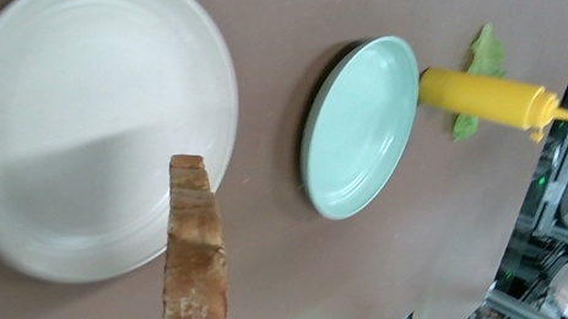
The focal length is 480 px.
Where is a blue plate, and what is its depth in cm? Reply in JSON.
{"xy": [357, 129], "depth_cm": 54.4}
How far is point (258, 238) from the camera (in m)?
0.500
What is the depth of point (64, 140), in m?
0.295
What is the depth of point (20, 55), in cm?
25.8
